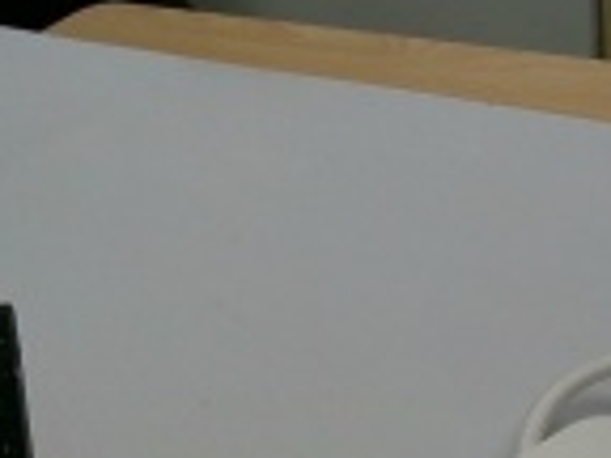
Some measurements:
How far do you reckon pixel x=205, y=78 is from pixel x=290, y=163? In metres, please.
0.132 metres
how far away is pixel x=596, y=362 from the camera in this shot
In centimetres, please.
26.7 centimetres
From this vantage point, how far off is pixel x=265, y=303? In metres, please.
0.358 metres
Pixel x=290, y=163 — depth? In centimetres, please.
44.9 centimetres
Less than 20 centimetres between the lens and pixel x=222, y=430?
No
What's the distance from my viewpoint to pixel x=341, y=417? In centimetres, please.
29.8 centimetres
